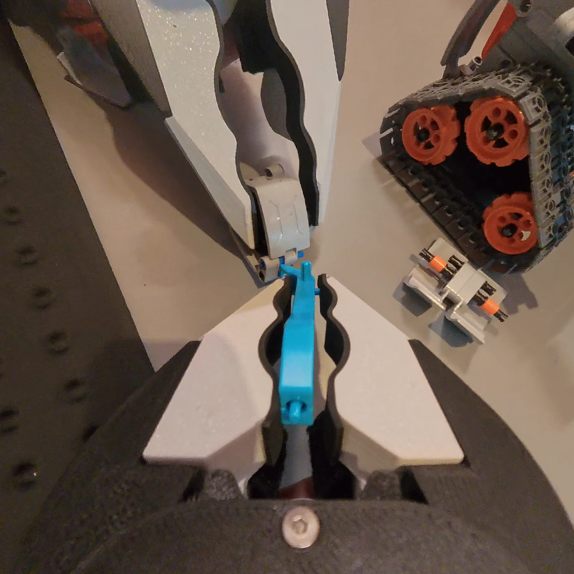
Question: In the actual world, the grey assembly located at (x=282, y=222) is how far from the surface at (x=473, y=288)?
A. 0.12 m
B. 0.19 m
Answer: A

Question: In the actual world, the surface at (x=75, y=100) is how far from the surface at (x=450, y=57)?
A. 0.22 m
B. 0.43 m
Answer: A

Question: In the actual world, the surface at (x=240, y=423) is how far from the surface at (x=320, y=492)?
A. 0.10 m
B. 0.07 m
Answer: A

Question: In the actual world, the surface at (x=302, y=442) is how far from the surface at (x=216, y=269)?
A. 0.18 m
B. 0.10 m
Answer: B

